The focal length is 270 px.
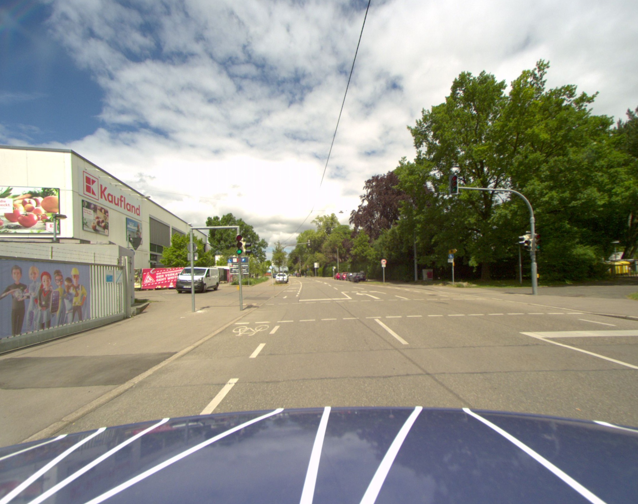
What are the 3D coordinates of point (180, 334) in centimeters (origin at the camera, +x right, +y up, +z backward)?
(-401, -239, -781)

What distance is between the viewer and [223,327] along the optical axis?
334 inches

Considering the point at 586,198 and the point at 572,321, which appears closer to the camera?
the point at 572,321

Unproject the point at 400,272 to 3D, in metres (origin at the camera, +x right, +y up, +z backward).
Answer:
(10.27, -2.59, -33.17)

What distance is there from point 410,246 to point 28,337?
101ft

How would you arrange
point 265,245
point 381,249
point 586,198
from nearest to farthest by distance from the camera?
point 586,198
point 381,249
point 265,245

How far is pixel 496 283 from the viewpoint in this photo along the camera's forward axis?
23.4 meters

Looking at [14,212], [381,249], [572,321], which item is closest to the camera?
[572,321]

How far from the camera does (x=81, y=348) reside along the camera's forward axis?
21.5 ft

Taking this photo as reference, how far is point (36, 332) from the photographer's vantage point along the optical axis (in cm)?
655

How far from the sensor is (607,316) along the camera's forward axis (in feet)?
27.6

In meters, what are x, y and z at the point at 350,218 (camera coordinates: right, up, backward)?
(6.51, 6.60, -54.92)

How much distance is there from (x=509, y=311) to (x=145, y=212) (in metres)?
38.7

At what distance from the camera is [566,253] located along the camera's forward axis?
71.1 ft

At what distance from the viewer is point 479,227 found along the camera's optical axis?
83.6ft

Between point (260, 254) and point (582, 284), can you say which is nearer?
point (582, 284)

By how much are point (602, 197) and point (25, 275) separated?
86.1ft

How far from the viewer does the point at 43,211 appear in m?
22.0

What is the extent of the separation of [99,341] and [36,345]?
45.1 inches

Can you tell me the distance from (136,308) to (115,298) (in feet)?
8.49

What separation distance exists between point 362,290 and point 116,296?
16735mm

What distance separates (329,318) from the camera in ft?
30.8

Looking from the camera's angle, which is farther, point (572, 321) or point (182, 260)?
point (182, 260)
